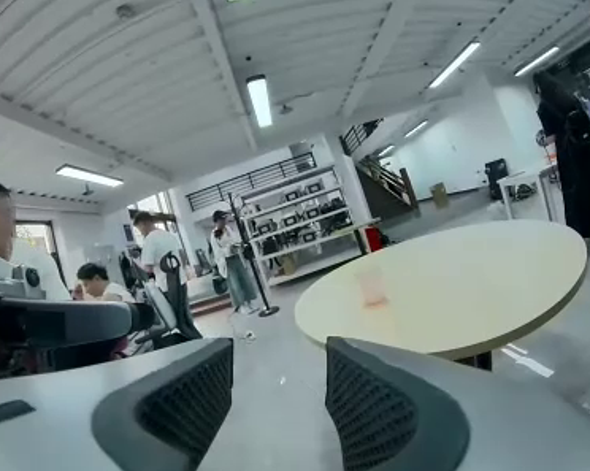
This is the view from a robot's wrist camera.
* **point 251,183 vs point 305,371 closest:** Point 305,371.
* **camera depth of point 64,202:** 3.25m.
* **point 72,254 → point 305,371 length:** 4.25m.
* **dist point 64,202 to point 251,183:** 3.63m.
